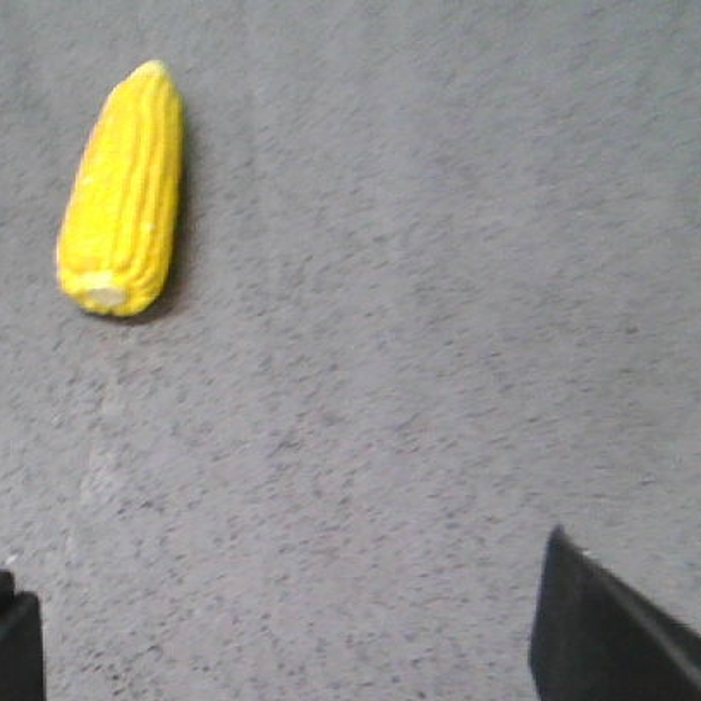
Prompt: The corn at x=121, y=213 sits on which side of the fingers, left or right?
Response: Left, I think.

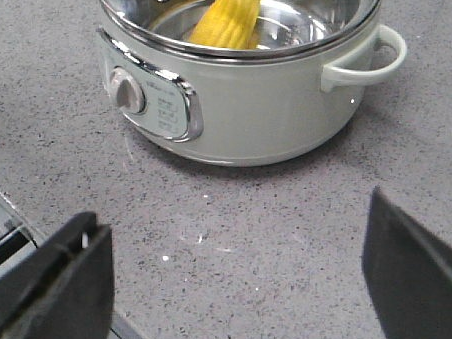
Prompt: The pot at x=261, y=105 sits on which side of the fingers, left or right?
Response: Right, I think.

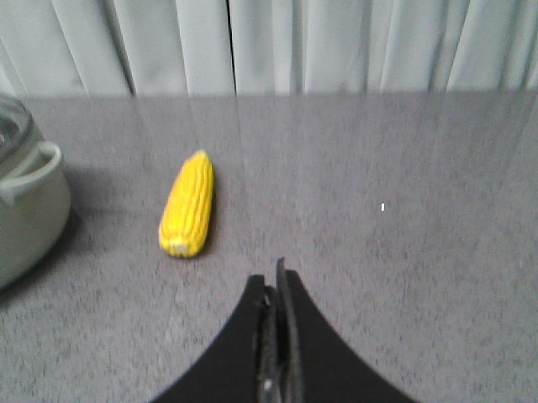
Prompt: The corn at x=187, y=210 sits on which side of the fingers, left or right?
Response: Left, I think.

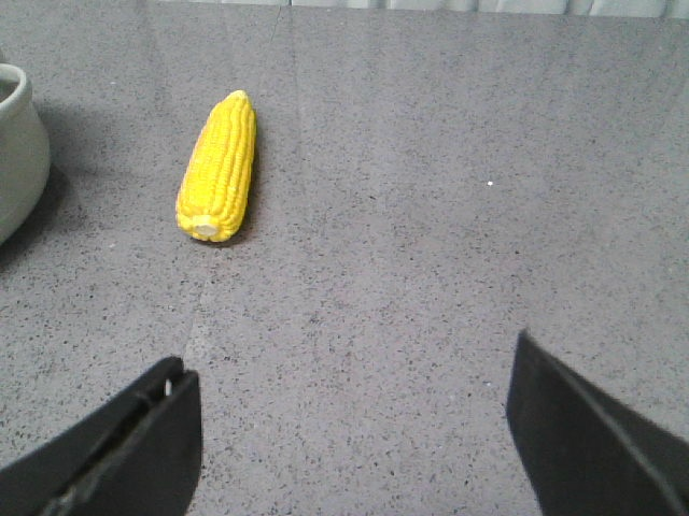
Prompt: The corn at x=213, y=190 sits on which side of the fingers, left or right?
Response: Left, I think.

